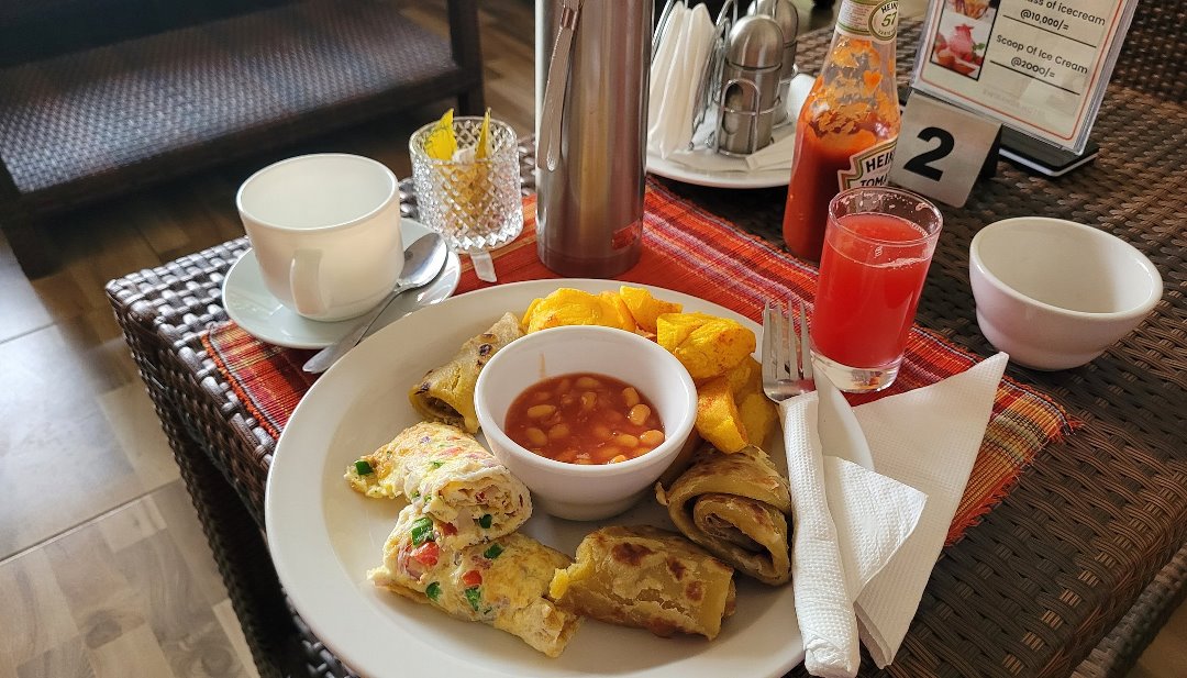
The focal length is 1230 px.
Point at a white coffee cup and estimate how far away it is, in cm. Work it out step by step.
Position in the image: (324, 233)
Edge pixels: (279, 162), (372, 308)
Size in pixels = √((372 - 279)² + (308 - 162)²) = 173 px
Real size ≈ 9.7 cm
Distance from the camera = focal length · real size / size in pixels = 1230 · 9.7 / 173 = 69.0 cm
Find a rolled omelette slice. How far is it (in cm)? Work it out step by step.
Position in the image: (479, 579)
Edge pixels: (385, 544), (579, 618)
Size in pixels = √((579 - 385)² + (618 - 544)²) = 208 px
Real size ≈ 9.2 cm
Distance from the camera = focal length · real size / size in pixels = 1230 · 9.2 / 208 = 54.4 cm
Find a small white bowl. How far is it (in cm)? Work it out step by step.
Position in the image: (592, 358)
Edge pixels: (474, 399), (692, 425)
Size in pixels = √((692 - 474)² + (425 - 399)²) = 220 px
Real size ≈ 10.6 cm
Distance from the camera = focal length · real size / size in pixels = 1230 · 10.6 / 220 = 59.3 cm
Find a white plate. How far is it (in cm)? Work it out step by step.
Position in the image: (315, 333)
Edge pixels: (228, 313), (461, 278)
Size in pixels = √((461 - 228)² + (313 - 278)²) = 236 px
Real size ≈ 13.4 cm
Distance from the camera = focal length · real size / size in pixels = 1230 · 13.4 / 236 = 69.8 cm
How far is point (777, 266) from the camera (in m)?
0.774
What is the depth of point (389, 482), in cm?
58.9
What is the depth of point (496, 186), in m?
0.766
